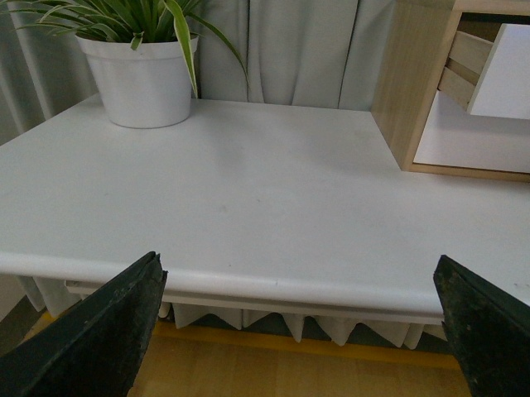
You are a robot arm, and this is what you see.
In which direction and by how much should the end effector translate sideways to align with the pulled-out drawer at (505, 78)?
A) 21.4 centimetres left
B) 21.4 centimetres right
B)
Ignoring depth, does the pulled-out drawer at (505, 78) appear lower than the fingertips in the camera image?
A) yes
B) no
B)
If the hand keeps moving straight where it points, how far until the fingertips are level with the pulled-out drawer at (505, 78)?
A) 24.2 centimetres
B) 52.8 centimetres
A)
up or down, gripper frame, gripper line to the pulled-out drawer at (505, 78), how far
1.5 centimetres up
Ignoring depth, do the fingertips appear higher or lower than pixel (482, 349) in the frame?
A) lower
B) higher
B)
